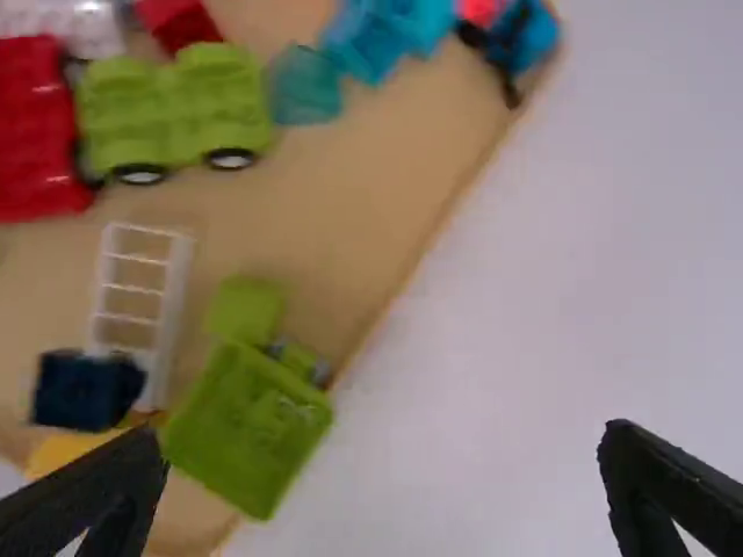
To drag the dark blue brick at pixel column 81, row 390 toward the centre of the photo, which way should it be pulled, left or right? right
When the white ladder at pixel column 142, row 290 is dragged toward the photo's centre, which side of it leads, left or right? right
If the gripper moved right, as seen from its wrist camera, would that carry it toward the dark blue brick at pixel column 81, row 390? no
